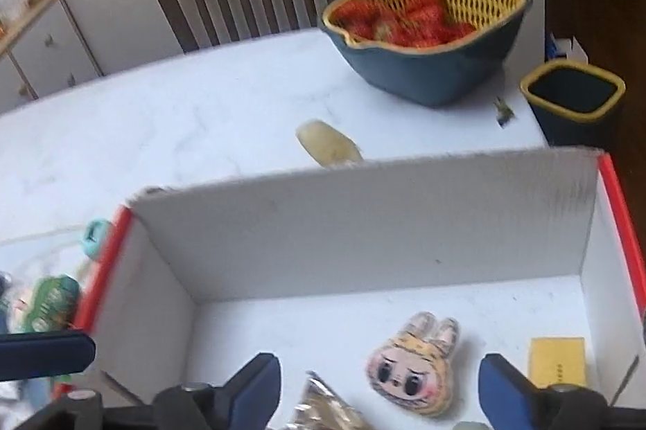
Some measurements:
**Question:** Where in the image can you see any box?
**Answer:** [366, 228]

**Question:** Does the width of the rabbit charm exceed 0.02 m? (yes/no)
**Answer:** yes

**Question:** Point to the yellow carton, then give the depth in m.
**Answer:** [559, 359], 0.261 m

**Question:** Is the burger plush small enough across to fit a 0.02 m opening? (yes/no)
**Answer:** not in the image

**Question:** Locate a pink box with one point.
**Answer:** no pink box in view

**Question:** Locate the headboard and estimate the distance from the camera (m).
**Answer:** no headboard in this image

